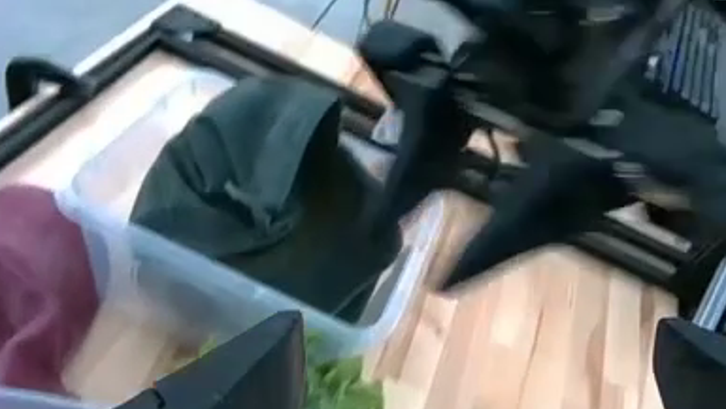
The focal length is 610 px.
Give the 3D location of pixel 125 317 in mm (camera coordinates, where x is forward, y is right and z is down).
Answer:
(549, -203, 99)

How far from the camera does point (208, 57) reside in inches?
31.51

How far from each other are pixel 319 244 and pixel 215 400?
44.4 cm

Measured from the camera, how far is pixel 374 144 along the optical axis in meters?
0.778

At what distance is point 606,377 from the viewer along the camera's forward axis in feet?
2.112

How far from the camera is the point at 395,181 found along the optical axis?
0.961ft

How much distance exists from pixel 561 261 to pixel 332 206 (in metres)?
0.373

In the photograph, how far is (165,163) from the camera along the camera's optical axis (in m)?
0.516

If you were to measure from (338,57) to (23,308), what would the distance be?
56.1 centimetres

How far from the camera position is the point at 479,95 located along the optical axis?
0.288 metres

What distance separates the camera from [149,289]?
500mm

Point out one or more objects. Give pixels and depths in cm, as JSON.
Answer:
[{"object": "green hat", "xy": [249, 174], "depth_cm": 49.2}]

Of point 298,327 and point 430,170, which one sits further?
point 430,170

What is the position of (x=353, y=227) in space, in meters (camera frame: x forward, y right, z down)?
(0.515, -0.006, 0.019)

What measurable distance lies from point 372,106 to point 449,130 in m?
0.543

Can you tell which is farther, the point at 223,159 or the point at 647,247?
the point at 647,247

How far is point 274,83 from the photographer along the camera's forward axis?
0.510m

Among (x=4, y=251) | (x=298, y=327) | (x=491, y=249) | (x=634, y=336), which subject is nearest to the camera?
(x=298, y=327)
